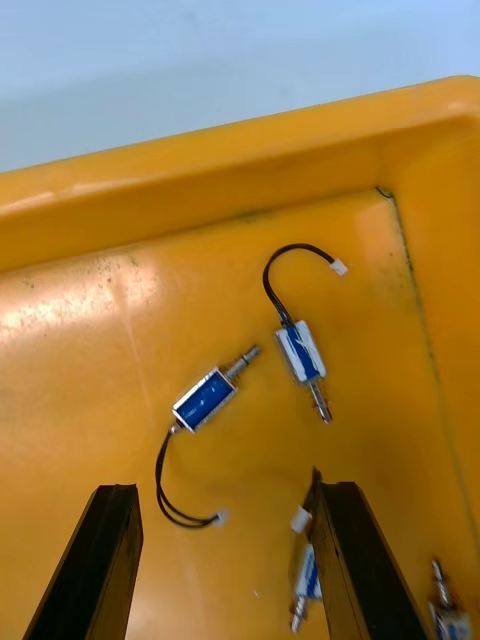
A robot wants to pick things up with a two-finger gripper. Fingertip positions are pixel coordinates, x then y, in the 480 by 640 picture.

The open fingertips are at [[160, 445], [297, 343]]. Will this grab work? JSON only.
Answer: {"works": false, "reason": "blocked"}

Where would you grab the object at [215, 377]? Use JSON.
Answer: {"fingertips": [[194, 355], [246, 408]]}

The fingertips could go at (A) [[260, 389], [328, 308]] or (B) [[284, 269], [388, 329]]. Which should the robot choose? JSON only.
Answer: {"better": "A", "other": "misses"}

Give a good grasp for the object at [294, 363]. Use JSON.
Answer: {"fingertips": [[262, 365], [328, 332]]}

